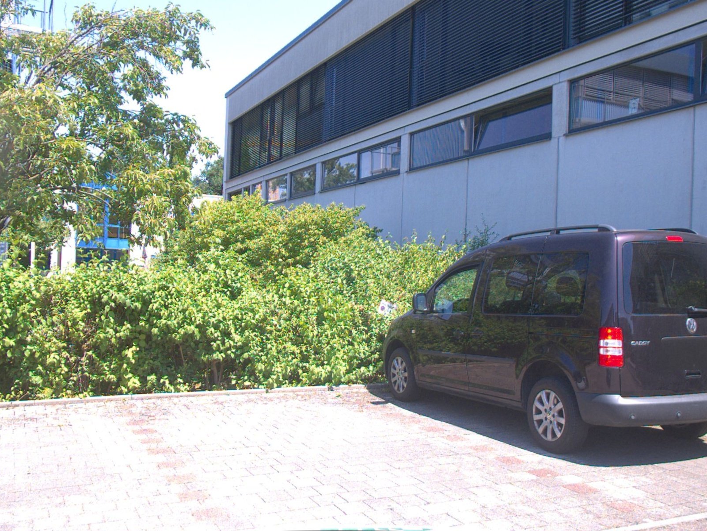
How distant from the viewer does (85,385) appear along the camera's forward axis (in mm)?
8217

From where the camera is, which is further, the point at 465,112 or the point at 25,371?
the point at 465,112

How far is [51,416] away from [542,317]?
4.85m

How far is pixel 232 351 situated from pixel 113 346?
137 centimetres

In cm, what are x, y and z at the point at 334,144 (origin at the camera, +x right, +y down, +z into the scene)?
(-60, -363, 2243)

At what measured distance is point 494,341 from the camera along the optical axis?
6.92m

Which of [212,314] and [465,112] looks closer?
[212,314]

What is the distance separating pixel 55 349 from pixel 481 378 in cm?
459

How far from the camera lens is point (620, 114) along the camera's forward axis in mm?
12659

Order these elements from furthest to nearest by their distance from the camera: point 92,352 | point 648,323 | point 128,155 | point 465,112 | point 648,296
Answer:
1. point 465,112
2. point 128,155
3. point 92,352
4. point 648,296
5. point 648,323

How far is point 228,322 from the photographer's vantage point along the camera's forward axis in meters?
8.47

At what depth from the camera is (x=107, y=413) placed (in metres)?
7.26

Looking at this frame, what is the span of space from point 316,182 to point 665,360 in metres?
18.5

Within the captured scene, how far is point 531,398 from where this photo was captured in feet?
21.2

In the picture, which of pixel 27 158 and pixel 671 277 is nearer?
pixel 671 277

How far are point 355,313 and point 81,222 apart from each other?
14.4 ft

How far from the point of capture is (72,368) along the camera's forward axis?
816 centimetres

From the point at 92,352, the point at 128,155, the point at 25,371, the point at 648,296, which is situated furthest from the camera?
the point at 128,155

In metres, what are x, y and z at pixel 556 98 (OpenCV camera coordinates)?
(3.76, -2.96, 13.30)

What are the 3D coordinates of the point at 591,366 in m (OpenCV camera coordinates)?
(1.90, 0.77, 5.75)

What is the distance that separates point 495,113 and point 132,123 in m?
7.81

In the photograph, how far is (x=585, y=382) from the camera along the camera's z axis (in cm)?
576

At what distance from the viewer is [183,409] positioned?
753 centimetres
